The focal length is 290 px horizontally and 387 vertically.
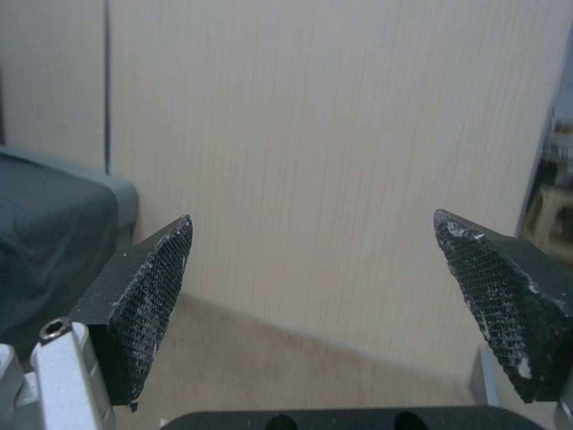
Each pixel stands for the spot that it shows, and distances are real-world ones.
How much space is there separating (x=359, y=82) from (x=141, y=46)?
686mm

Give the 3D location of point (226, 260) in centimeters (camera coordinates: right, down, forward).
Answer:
(-21.3, 11.1, 99.7)

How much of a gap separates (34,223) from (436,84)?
1.024 meters

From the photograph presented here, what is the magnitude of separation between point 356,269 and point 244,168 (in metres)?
0.425

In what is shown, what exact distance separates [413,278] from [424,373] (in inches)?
9.61

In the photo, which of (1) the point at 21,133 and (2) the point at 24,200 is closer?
(2) the point at 24,200

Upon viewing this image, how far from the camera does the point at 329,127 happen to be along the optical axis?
0.853 metres

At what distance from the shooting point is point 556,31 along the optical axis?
709 millimetres

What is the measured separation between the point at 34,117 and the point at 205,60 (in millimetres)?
681

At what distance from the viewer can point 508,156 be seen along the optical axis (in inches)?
30.67

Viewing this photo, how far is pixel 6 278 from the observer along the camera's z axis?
599 millimetres

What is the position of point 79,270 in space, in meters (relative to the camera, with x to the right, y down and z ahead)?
(-0.562, 0.107, 0.775)

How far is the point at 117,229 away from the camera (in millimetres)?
934

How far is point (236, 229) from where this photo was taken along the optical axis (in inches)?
38.11

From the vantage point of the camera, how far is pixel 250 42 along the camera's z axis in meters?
0.854

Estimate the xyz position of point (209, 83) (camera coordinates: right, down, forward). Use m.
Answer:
(-0.247, -0.309, 0.898)

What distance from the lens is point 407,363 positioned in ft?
3.075

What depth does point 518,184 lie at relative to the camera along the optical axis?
786 millimetres

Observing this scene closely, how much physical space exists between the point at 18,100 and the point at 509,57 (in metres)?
1.557

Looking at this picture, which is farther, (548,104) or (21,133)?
(21,133)

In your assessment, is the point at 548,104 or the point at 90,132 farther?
the point at 90,132
